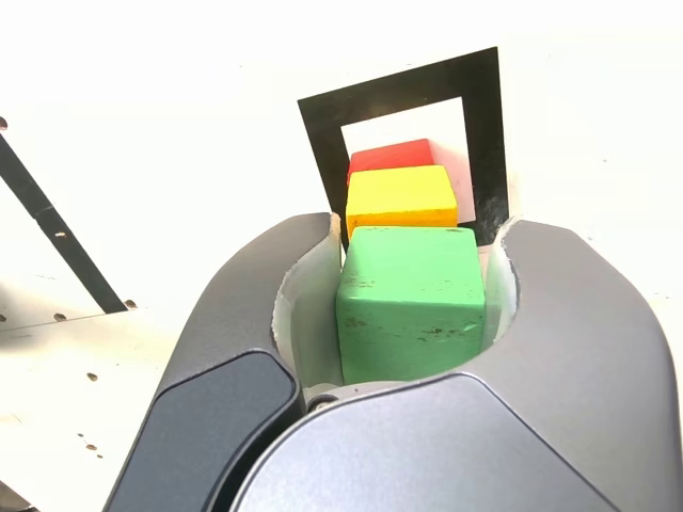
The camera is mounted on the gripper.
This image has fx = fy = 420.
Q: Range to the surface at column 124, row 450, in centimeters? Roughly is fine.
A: 42 centimeters
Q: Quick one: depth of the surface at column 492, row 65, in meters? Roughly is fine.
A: 0.19 meters
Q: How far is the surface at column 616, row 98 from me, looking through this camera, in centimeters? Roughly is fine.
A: 20 centimeters
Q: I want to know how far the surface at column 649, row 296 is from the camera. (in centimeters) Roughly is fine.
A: 26 centimeters
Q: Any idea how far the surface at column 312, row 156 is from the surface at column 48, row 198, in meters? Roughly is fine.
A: 0.17 meters
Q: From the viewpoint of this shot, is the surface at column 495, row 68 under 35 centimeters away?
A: yep
